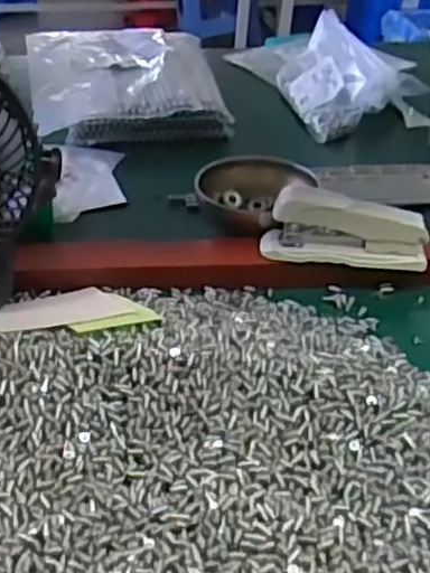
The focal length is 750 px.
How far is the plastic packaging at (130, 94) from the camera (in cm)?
94.6
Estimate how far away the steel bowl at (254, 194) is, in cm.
66.9
